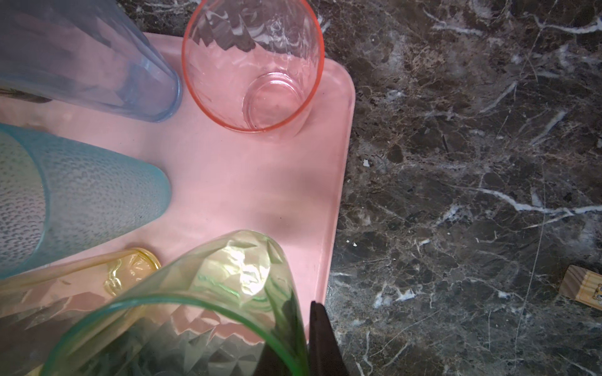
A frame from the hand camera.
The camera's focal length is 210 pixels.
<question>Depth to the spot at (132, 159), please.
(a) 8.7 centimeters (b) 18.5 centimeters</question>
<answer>b</answer>
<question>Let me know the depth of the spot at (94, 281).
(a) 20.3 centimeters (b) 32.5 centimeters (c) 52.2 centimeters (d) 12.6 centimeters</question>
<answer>a</answer>
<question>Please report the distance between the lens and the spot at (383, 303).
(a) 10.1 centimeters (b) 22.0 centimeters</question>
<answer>b</answer>
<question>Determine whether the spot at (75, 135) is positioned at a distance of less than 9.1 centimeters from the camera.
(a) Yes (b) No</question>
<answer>b</answer>
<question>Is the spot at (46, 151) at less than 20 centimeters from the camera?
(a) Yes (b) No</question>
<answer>a</answer>
